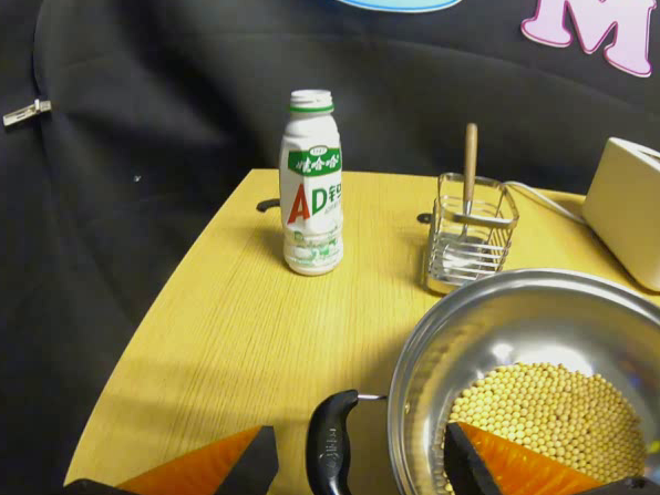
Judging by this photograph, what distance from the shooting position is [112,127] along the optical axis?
0.530m

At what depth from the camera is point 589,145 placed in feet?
2.014

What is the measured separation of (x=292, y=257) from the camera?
0.349 meters

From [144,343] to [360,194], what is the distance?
1.265 feet

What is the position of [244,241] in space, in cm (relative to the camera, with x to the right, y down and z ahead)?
(-9.9, -0.8, 40.6)

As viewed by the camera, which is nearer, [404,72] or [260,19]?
[260,19]

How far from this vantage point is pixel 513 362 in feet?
0.789

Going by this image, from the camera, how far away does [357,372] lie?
0.838 ft

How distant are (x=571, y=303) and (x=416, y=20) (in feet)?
1.866

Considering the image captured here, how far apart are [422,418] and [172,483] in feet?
0.505

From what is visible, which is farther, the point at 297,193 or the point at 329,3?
the point at 329,3

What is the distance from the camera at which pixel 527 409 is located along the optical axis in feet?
0.674

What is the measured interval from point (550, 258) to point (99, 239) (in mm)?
770

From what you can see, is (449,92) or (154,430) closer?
(154,430)

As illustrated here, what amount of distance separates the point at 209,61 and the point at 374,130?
0.339 m

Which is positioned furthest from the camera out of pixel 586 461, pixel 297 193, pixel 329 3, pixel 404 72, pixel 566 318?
pixel 404 72

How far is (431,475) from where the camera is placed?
0.152 m

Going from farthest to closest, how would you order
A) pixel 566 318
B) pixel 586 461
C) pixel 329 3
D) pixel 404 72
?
pixel 404 72, pixel 329 3, pixel 566 318, pixel 586 461

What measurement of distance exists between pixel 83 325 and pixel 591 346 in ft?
2.611

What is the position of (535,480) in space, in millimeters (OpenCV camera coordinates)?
(66, 87, 79)

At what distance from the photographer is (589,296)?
22.8cm

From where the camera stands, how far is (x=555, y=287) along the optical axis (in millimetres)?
233

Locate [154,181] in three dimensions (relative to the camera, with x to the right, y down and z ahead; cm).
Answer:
(-34.3, -15.0, 62.8)
